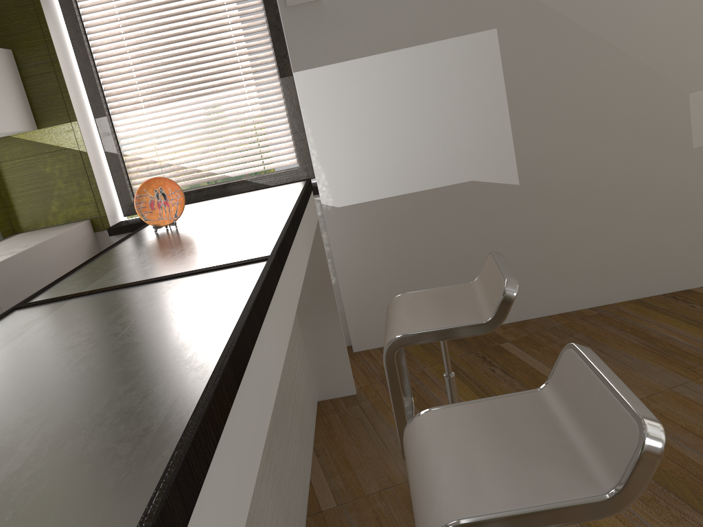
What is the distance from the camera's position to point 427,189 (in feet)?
11.2

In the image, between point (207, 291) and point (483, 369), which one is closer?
point (207, 291)

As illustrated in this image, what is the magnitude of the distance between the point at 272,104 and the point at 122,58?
0.89 m

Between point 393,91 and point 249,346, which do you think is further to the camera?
point 393,91

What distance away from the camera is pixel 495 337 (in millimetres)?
3476

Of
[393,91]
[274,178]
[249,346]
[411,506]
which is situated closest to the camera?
[249,346]

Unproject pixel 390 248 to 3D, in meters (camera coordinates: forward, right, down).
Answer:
(3.50, 0.23, -0.09)

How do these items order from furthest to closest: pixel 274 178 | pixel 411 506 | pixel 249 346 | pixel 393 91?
pixel 274 178, pixel 393 91, pixel 411 506, pixel 249 346

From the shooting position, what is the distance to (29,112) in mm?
3346

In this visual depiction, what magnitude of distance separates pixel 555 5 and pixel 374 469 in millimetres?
2482

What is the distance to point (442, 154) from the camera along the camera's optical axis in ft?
11.0

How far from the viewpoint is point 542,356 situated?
10.3ft

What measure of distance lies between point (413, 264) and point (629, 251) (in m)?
1.25

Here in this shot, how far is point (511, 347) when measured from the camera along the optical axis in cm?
331

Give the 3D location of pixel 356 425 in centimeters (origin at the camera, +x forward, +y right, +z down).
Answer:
(284, 2, 76)

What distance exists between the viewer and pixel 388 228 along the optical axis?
3.47 meters

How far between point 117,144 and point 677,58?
318cm

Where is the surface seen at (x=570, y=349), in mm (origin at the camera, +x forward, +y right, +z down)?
(1328, 478, 188)

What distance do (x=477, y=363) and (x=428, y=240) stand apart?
75 centimetres

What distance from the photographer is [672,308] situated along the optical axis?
3.38 metres

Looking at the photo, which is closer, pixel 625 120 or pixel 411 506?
pixel 411 506

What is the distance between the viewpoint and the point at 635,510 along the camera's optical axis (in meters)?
1.98

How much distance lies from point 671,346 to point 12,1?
3826mm
